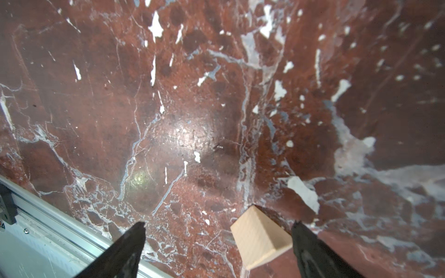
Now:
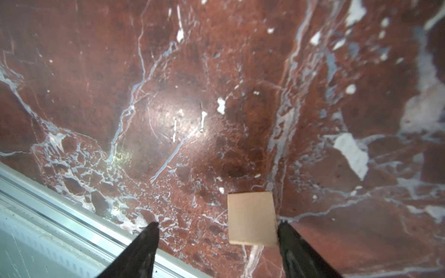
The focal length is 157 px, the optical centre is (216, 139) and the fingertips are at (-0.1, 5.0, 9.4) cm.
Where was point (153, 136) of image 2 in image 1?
[150, 179]
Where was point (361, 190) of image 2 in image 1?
[318, 222]
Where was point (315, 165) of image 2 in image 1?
[276, 201]
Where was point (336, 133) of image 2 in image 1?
[287, 176]
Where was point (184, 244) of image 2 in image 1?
[184, 269]
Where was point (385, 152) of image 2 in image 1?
[329, 191]
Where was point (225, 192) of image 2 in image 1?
[210, 223]
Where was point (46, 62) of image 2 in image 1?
[73, 128]
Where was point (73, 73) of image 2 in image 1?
[92, 135]
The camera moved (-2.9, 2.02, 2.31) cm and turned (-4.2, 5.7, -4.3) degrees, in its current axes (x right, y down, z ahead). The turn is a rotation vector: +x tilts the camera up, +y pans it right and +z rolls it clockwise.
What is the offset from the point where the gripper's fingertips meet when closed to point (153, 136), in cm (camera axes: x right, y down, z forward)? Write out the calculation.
Same point in image 1: (150, 179)
Lens distortion: small, but non-square pixels can throw off triangulation
Depth by eye ≈ 11.0 cm
Right of the camera = (x - centre x) * depth / focal length = (153 - 216) * 11.0 / 157 = -4.4 cm
Down from the camera = (y - centre y) * depth / focal length = (136 - 139) * 11.0 / 157 = -0.2 cm
From the fingertips = (right, down, depth) - fingertips = (-4.4, -0.2, 11.0) - (-0.1, 5.0, 9.4) = (-4.3, -5.2, 1.6) cm
Would the fingertips close on that exact spot? no
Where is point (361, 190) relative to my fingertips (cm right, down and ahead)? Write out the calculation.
Same point in image 1: (318, 222)
Lens distortion: small
Corrected for the turn = (318, 222) rotated by (4.2, -5.7, 4.3) degrees = (289, 210)
Disparity in x = 289 - 361 = -72 px
Pixels from centre = 289 - 216 = 73 px
Depth = (focal length * move right - pixels from centre * move ahead) / disparity = (157 * (-2.9) - 73 * 2.31) / (-72) = (-455.3 - 168.63) / (-72) = -623.93 / (-72) = 8.7 cm
Right of the camera ≈ 8.0 cm
Down from the camera ≈ 2.6 cm
From the fingertips = (right, down, depth) - fingertips = (8.0, 2.6, 8.7) - (-0.1, 5.0, 9.4) = (8.1, -2.4, -0.7) cm
Would the fingertips close on that exact spot? no
